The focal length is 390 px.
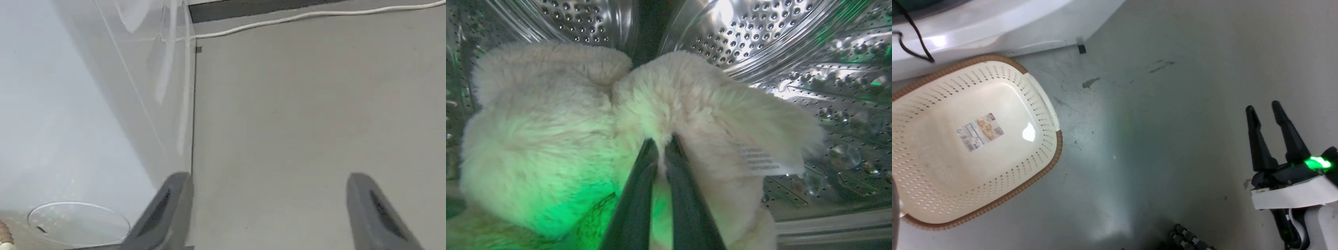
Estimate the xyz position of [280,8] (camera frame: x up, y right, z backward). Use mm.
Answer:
(272, 137, -965)

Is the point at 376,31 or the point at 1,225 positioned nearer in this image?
the point at 1,225

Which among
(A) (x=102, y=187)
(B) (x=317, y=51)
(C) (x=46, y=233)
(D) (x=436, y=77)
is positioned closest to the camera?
(A) (x=102, y=187)

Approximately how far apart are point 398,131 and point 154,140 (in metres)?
0.415

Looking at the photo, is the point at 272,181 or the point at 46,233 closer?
the point at 46,233

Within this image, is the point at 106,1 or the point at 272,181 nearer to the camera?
the point at 106,1

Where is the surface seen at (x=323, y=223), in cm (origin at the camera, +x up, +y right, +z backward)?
(-14.2, 14.9, -55.2)

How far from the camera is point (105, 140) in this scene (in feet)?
1.290

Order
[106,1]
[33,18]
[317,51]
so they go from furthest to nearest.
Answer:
[317,51], [106,1], [33,18]

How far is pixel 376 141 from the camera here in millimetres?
637

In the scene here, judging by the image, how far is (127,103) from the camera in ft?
1.305

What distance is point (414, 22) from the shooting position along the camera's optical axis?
85.1cm

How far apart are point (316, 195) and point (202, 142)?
0.229 metres

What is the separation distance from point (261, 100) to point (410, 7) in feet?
1.395

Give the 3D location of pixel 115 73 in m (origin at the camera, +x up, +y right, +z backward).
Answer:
(0.046, -0.097, -0.382)

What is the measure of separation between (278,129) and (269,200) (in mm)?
150

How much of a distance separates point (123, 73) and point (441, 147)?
1.639ft

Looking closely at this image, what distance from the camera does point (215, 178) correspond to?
0.645 m

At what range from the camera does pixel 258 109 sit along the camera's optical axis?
29.15 inches

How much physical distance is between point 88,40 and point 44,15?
0.125 feet

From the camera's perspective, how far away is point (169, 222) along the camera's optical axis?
96 mm

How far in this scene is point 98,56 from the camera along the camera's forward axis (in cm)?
34.9

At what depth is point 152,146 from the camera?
45.5 centimetres
